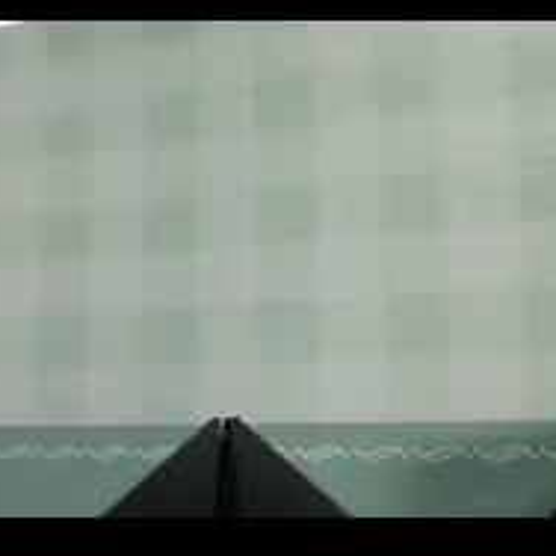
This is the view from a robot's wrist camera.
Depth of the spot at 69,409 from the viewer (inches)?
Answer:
18.5
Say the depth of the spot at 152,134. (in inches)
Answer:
19.7
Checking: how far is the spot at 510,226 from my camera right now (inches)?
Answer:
17.4
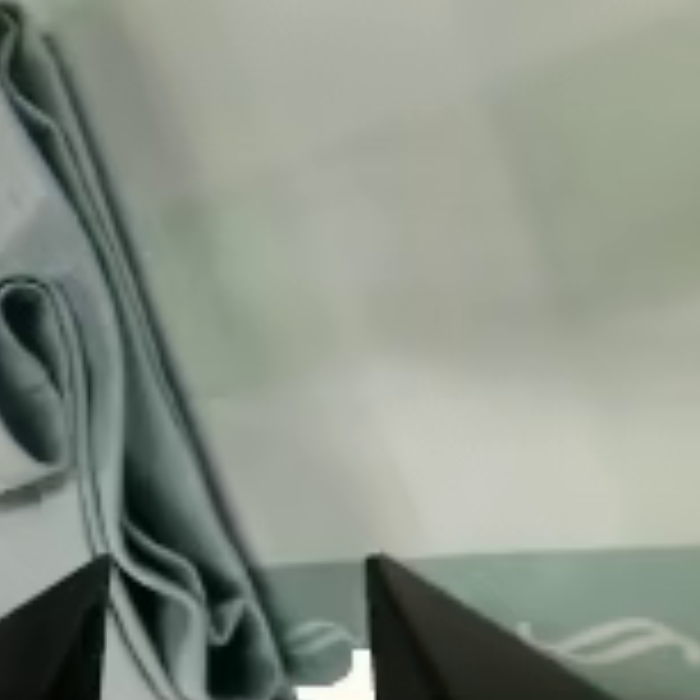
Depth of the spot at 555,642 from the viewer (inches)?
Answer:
8.4
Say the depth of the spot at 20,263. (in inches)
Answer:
9.6
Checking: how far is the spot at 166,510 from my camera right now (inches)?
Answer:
9.9
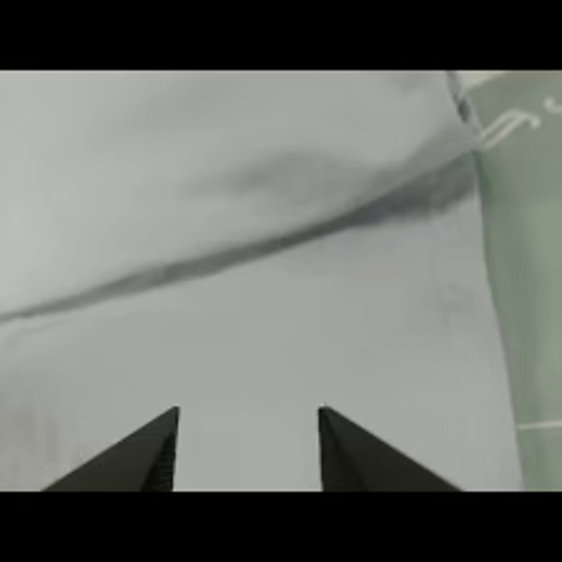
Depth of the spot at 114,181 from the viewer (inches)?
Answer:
14.2
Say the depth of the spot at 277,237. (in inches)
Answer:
11.8
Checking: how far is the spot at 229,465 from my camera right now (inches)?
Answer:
13.6
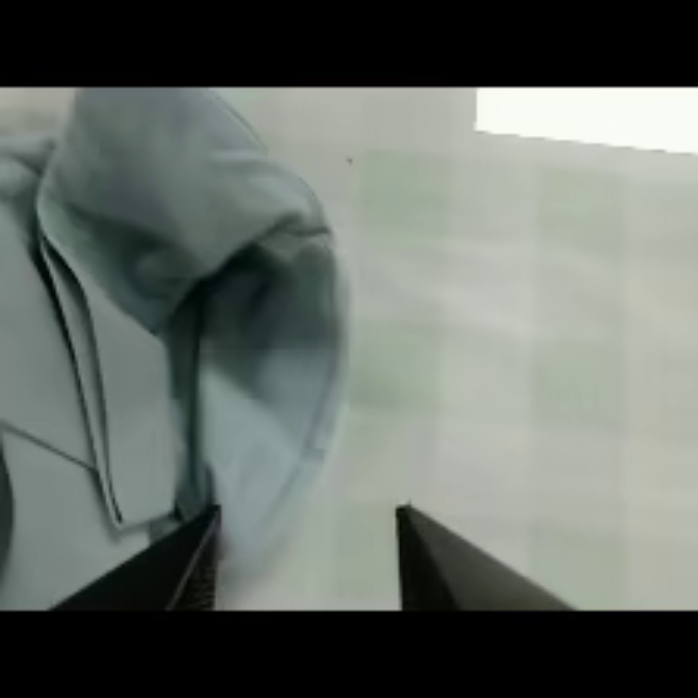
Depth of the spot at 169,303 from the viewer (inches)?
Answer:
12.4
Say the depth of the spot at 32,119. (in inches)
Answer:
13.4
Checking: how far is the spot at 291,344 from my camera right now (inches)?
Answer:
12.6
